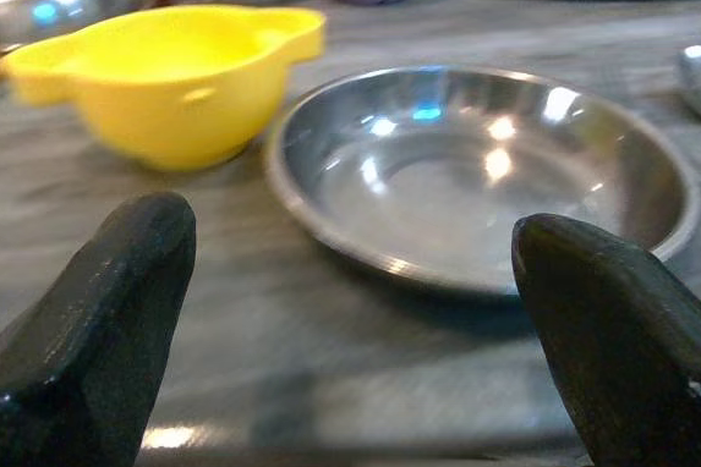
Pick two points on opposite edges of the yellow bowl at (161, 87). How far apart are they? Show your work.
Real span ≈ 12.0 cm
Endpoints: (14, 87), (284, 87)
Span in the image = 284 - 14 = 270 px
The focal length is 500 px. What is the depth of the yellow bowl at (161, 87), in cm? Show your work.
Distance = focal length * real span / span in the image = 500 * 12.0 / 270 = 22.2 cm
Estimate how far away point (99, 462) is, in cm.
6.4
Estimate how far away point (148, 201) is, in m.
0.09
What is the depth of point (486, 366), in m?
0.16
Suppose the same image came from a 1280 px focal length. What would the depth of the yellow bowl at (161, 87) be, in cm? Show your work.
Distance = focal length * real span / span in the image = 1280 * 12.0 / 270 = 56.9 cm
